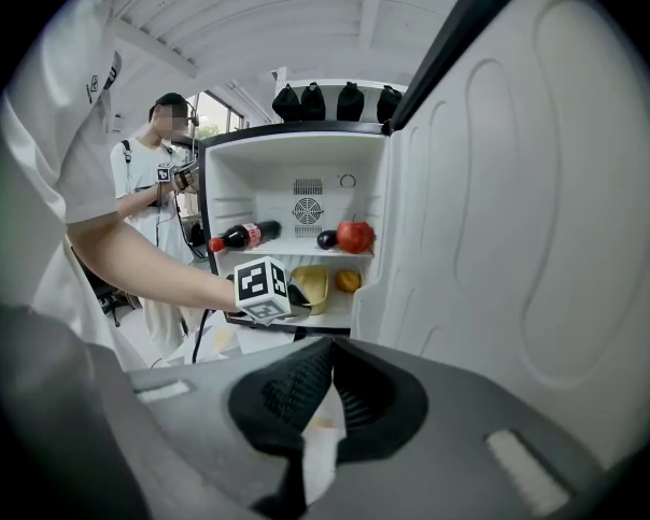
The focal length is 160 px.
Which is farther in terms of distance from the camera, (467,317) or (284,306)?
(284,306)

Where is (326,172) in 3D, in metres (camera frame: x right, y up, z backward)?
(0.003, 0.265, -0.457)

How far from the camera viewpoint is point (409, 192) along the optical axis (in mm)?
175

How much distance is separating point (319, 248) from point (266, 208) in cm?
24.9

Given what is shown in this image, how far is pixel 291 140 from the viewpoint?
10.65 inches

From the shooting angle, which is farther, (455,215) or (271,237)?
(271,237)

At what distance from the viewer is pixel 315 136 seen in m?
0.252

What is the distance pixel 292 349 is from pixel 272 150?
0.387m

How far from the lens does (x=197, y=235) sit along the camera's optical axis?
2986 millimetres

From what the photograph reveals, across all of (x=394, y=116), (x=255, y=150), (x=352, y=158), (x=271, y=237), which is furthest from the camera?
(x=271, y=237)

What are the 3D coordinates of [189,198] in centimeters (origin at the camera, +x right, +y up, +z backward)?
(-218.5, 97.1, -211.5)

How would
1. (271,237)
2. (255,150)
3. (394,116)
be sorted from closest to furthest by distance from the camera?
(394,116)
(255,150)
(271,237)

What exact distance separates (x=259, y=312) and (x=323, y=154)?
0.377 meters

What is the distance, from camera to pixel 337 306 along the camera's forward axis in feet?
1.488

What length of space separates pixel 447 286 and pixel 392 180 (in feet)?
0.545

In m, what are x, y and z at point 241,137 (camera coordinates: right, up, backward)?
(-0.167, 0.239, -0.255)

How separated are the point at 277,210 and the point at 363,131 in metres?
0.353

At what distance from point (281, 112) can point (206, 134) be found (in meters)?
4.882

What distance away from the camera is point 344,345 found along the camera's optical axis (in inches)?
3.81

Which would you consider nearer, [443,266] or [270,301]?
[443,266]

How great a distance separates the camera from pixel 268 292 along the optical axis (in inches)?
8.87

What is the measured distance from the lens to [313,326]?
39.0 centimetres

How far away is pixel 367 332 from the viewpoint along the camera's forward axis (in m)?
0.293
